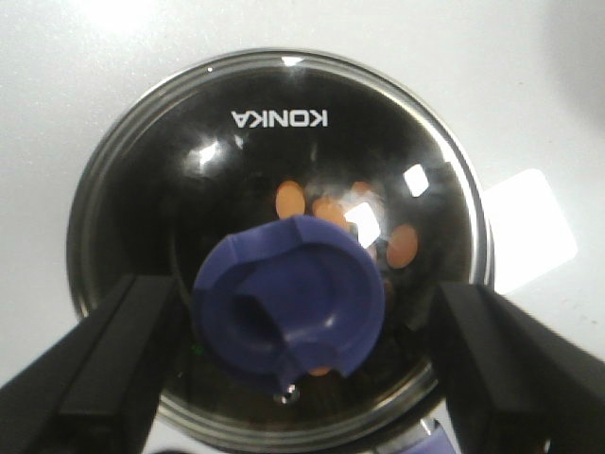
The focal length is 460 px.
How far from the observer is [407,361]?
206 millimetres

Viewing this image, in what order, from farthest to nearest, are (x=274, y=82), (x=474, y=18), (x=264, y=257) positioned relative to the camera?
(x=474, y=18)
(x=274, y=82)
(x=264, y=257)

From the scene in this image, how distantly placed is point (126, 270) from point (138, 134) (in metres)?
0.058

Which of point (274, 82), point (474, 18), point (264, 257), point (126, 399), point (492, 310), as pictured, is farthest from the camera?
point (474, 18)

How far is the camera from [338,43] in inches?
10.85

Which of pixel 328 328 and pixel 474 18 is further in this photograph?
pixel 474 18

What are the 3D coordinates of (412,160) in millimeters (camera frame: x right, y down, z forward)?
(47, -20, 200)

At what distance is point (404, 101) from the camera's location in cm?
19.4

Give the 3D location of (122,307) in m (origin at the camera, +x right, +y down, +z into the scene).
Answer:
(-0.036, 0.020, 0.094)

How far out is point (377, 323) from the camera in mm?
152

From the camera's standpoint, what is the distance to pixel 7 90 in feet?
0.911

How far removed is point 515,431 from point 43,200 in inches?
11.31

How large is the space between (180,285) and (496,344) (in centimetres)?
14.8

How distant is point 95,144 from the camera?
28.1 cm

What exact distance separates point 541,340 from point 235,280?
9.4 centimetres

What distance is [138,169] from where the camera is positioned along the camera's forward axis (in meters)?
0.194

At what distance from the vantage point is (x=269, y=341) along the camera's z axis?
155 mm

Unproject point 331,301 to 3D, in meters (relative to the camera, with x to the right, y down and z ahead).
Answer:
(0.009, 0.032, 0.156)

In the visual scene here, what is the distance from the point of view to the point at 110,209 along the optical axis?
0.194 m

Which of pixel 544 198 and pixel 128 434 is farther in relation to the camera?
pixel 544 198

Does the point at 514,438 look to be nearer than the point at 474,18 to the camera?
Yes

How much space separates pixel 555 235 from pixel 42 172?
1.034ft

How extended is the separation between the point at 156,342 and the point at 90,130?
0.227 metres
